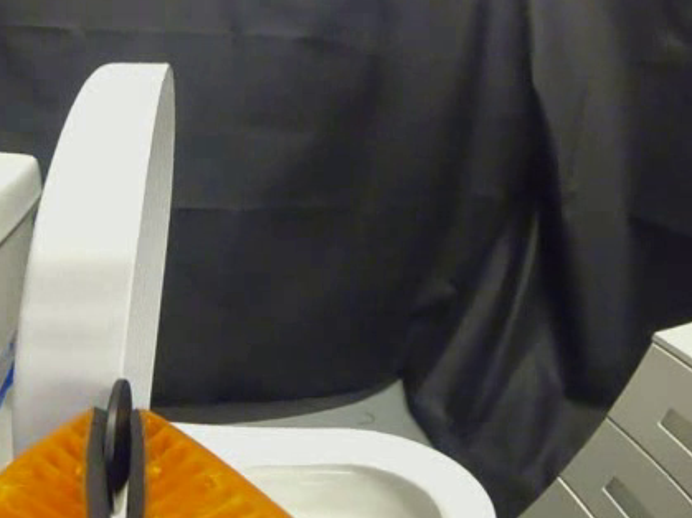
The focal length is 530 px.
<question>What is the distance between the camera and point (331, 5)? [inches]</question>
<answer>approximately 42.4 inches</answer>
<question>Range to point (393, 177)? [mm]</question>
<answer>approximately 1302 millimetres</answer>
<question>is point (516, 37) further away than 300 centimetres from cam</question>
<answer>no</answer>
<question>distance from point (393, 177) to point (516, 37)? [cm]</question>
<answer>approximately 54.0 centimetres</answer>
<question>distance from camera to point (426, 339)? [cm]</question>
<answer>approximately 157.5 centimetres</answer>
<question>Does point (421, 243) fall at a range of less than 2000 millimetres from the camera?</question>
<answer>yes</answer>
